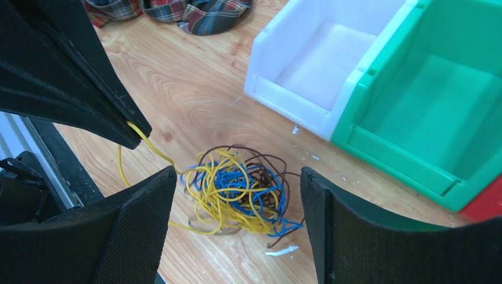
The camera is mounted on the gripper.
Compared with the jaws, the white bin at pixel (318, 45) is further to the right in the image.
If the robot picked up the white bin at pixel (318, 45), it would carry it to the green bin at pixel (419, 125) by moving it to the right in the frame.
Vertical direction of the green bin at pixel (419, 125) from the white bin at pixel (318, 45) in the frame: down
